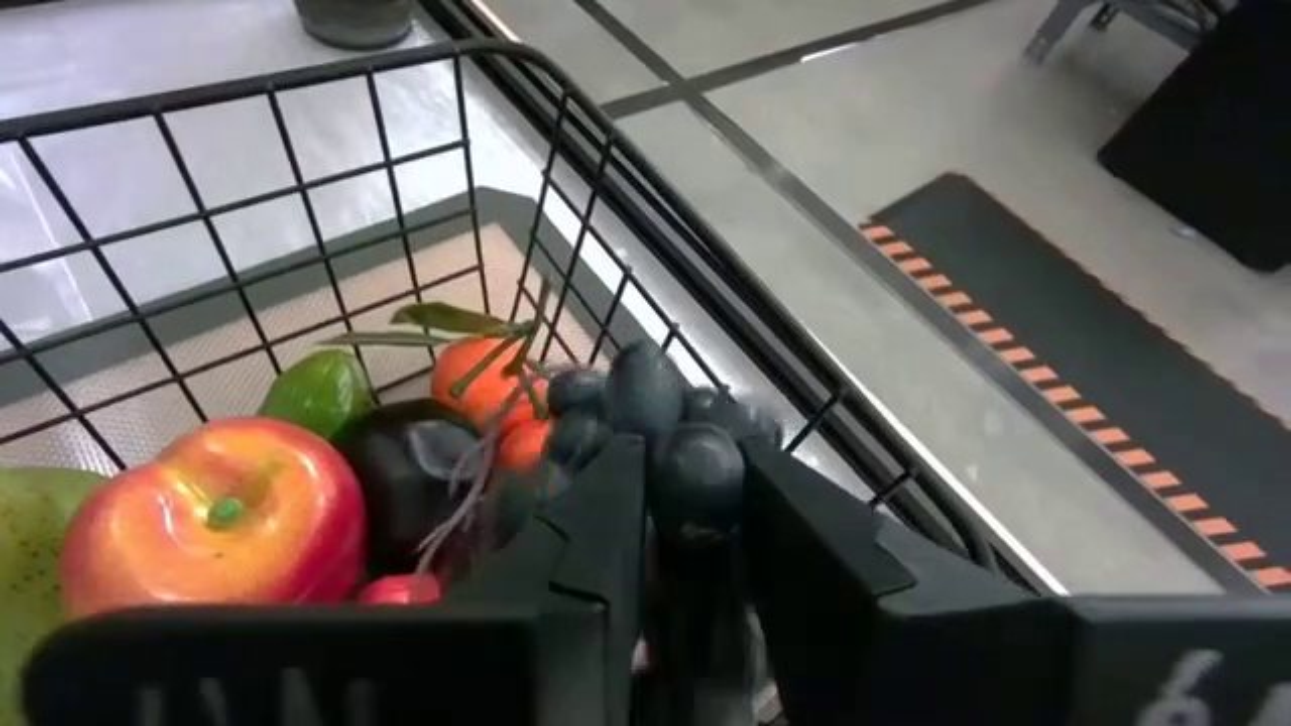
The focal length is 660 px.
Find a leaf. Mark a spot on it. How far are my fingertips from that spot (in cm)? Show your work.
Where the fingertips would meet: pixel (705, 469), depth ≈ 10.9 cm
Leaf: pixel (436, 315), depth ≈ 25.0 cm
Ahead = object depth − fingertip depth = 25.0 − 10.9 = 14.1 cm
Right of the fingertips ≈ -8.9 cm
Down from the fingertips ≈ -3.4 cm
Total distance = √(ahead² + right² + down²) = √(14.1² + (-8.9)² + (-3.4)²) = 17.0 cm
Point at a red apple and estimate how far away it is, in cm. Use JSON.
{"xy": [222, 525], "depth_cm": 14.7}
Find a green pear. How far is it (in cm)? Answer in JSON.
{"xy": [43, 493], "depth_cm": 16.2}
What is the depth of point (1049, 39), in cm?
230.0
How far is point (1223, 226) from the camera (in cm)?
180.0
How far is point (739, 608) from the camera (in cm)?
9.7
